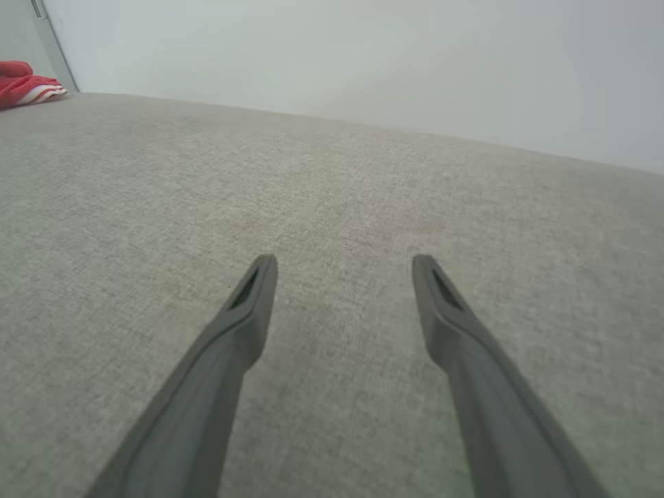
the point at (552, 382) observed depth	0.09 m.
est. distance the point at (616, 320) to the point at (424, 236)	0.07 m.
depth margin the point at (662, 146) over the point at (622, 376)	0.26 m.
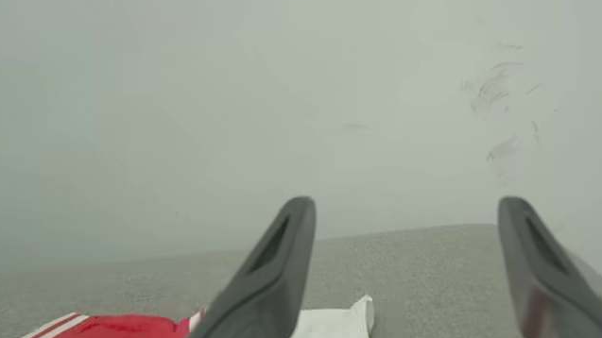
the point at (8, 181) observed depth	0.61 m.
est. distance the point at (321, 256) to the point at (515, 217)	0.35 m.
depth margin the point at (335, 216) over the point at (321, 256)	0.21 m.
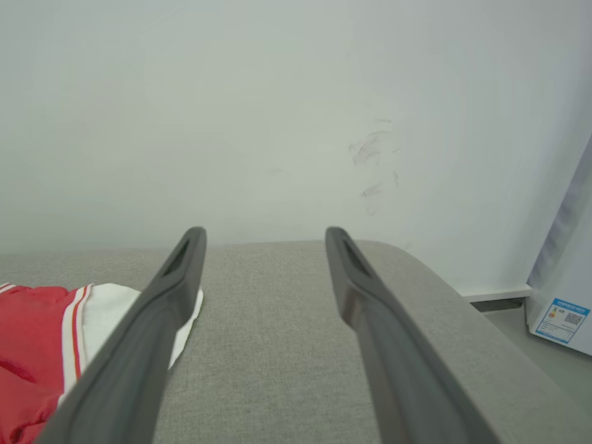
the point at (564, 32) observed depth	0.62 m.
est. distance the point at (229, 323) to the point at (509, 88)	0.71 m.
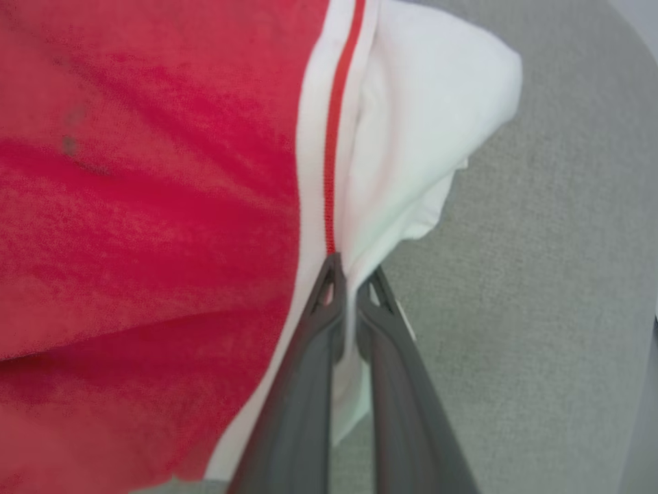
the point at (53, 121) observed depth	0.10 m.
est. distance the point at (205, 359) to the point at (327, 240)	0.06 m.
